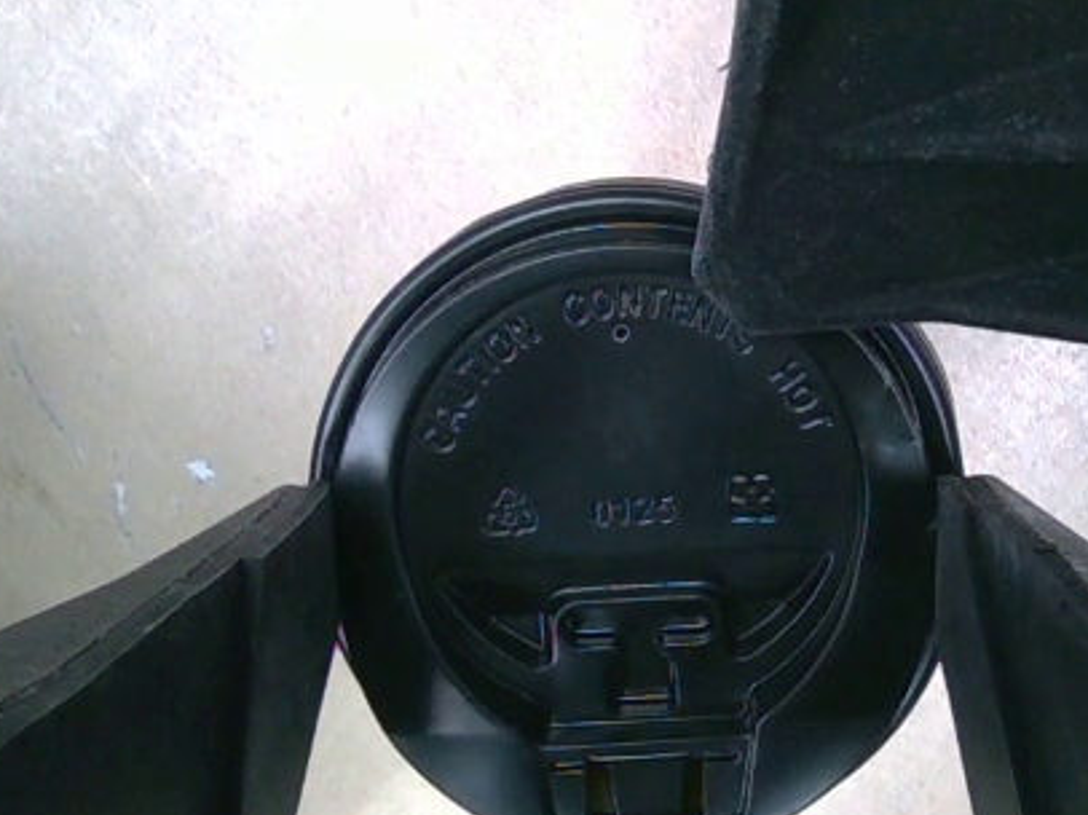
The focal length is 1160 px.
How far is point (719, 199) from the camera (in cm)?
11.3
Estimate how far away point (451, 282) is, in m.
0.14
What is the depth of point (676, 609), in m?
0.15
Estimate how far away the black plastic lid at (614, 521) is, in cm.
14.9
